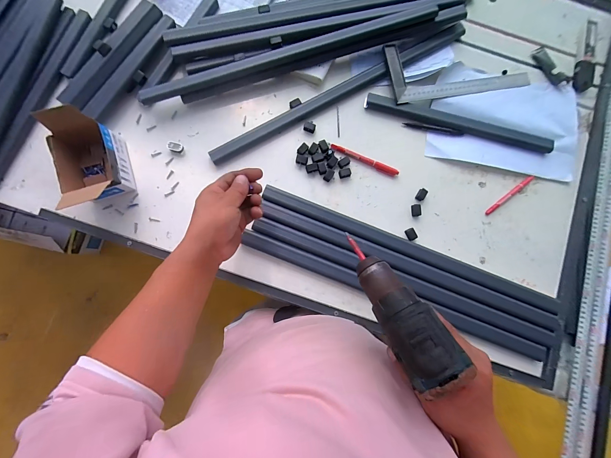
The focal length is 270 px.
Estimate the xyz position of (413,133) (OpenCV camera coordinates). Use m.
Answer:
(0.213, -0.188, 0.533)

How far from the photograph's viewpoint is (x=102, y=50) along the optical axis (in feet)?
1.674

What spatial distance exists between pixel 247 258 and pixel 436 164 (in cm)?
40.7

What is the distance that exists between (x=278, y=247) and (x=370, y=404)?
0.973 feet

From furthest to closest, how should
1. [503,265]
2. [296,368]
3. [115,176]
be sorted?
[503,265] > [115,176] > [296,368]

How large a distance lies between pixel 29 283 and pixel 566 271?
2.408 m

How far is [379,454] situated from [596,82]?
0.773 meters

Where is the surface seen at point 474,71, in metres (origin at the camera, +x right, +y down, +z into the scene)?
(0.346, -0.321, 0.552)

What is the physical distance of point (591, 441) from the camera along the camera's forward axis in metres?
0.516

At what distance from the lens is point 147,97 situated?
48.2 centimetres

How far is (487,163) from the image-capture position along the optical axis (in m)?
0.529

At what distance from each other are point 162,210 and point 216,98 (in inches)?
9.38

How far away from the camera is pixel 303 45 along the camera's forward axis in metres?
0.505

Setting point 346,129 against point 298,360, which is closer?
point 298,360

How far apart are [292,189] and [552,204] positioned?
19.86 inches

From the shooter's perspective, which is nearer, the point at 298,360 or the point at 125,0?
the point at 298,360

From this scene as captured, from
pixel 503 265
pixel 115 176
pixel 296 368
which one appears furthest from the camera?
pixel 503 265

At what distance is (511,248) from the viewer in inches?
20.09

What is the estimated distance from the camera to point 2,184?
490mm

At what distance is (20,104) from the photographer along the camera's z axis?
1.635 feet

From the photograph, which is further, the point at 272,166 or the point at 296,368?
the point at 272,166

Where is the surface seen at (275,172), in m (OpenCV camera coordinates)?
(-0.057, -0.108, 0.516)

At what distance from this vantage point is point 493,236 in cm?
51.4
